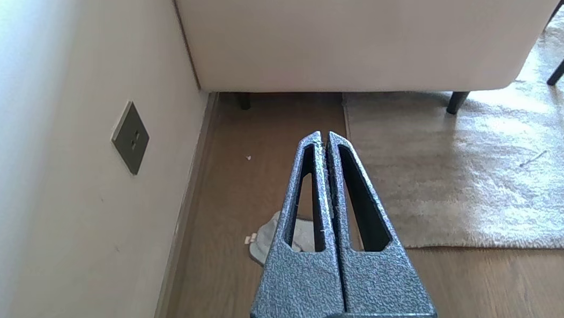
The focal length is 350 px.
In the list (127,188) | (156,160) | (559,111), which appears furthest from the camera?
(559,111)

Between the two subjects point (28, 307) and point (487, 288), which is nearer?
point (28, 307)

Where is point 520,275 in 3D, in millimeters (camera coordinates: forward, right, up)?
(750, 528, -258)

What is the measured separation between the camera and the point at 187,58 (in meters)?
0.85

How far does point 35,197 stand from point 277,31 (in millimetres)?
600

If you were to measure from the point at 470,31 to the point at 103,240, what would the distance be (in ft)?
2.77

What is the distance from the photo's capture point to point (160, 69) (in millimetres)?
679

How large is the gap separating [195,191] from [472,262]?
0.67 m

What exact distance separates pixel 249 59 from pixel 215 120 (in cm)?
26.5

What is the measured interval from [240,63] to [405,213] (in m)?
0.55

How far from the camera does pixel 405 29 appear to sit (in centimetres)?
78.5

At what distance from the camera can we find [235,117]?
3.573 ft

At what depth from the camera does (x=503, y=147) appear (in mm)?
968

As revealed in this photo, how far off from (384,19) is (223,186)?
0.56 meters

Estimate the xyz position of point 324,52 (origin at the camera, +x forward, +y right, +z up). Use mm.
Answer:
(837, 101, 254)

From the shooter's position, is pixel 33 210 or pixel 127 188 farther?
pixel 127 188

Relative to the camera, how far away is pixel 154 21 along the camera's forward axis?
65.1 cm

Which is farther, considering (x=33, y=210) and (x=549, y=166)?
(x=549, y=166)

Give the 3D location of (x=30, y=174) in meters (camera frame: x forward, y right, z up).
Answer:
(0.351, -0.248, -0.016)

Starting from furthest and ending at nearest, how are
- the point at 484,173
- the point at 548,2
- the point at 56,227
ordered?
the point at 484,173, the point at 548,2, the point at 56,227

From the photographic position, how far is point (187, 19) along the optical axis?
782mm

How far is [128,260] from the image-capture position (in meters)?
0.55

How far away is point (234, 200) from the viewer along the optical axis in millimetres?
901
